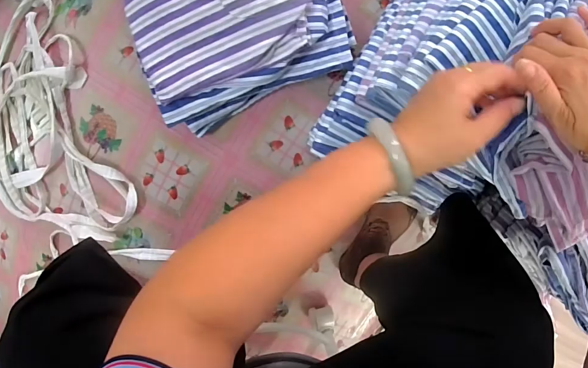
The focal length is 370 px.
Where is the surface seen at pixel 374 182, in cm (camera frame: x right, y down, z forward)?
(5.9, -0.1, 26.9)

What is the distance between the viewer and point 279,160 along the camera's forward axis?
23.91 inches

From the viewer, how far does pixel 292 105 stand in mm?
585

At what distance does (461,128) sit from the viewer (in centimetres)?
25.0

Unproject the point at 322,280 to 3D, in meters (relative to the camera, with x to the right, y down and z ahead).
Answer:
(0.052, 0.184, 0.695)

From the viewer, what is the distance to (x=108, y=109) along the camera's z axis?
0.538m

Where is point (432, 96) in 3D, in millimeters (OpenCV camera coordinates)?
(101, -69, 263)

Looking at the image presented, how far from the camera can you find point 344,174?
26.7 centimetres

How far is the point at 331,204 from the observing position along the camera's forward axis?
26.3cm

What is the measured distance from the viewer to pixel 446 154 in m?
0.257

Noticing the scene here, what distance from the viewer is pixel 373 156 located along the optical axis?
0.270m

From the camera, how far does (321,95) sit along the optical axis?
58.6 centimetres
